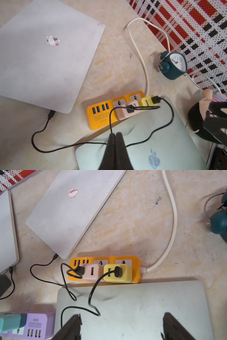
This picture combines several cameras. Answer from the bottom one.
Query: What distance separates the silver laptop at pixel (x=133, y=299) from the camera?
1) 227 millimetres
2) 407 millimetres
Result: 1) 227 millimetres
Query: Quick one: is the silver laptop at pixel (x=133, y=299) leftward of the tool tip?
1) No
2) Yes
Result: 1) No
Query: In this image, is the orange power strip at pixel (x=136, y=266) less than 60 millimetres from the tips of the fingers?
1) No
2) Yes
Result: 1) No
